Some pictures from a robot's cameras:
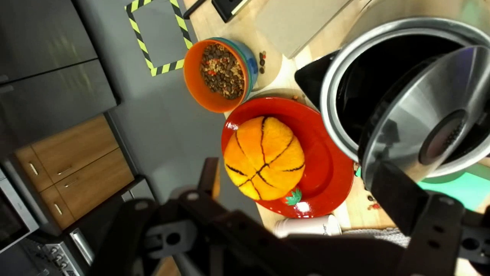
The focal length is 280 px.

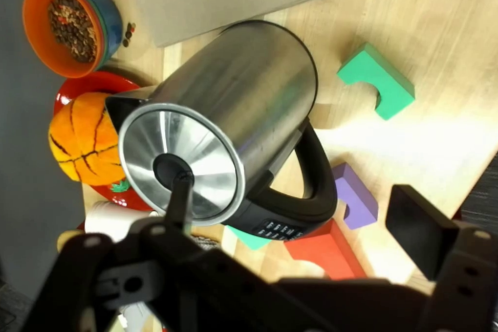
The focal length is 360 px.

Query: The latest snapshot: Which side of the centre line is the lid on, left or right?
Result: left
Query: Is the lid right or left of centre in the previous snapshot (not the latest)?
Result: right
